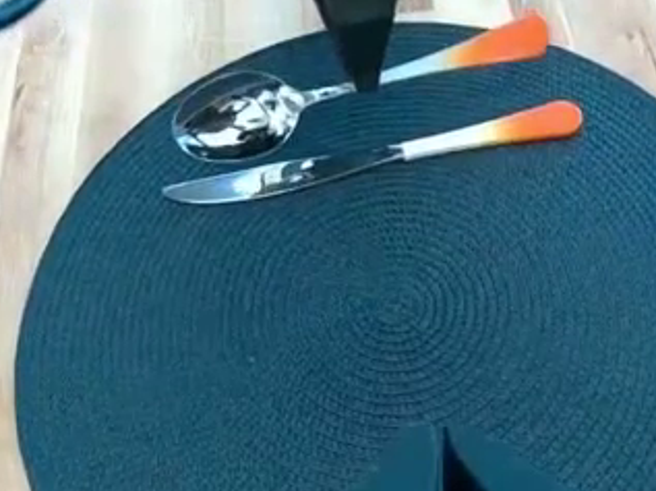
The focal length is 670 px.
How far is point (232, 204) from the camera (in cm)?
36.4
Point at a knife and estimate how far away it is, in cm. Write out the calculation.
Pixel: (549, 121)
Endpoints: (169, 197), (581, 115)
Apparent span = sqrt((581 - 169)^2 + (197 - 115)^2) = 420 px
Physical span ≈ 23.1 cm
Distance from the camera = focal length * physical span / apparent span = 670 * 23.1 / 420 = 36.9 cm
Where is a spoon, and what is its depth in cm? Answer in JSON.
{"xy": [236, 119], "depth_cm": 38.5}
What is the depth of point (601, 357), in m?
0.316
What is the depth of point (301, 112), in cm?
38.6
